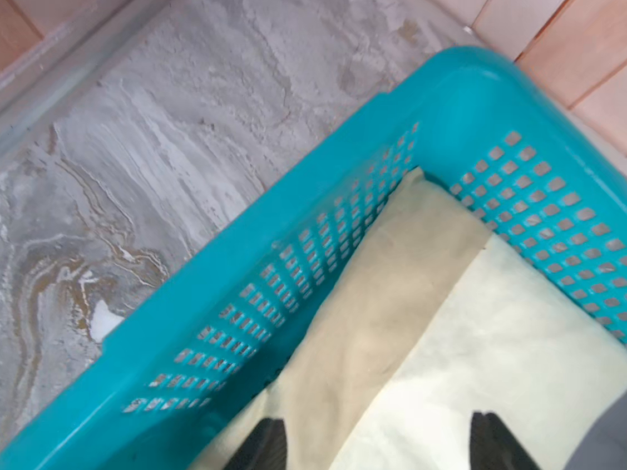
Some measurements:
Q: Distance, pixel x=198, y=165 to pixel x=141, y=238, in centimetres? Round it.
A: about 5 cm
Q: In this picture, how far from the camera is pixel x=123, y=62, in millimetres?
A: about 272 mm
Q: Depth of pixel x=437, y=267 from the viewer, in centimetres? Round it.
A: about 21 cm
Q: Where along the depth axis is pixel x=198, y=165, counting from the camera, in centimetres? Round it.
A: about 26 cm
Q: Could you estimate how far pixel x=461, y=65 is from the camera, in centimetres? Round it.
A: about 16 cm
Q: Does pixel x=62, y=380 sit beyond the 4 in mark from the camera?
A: yes
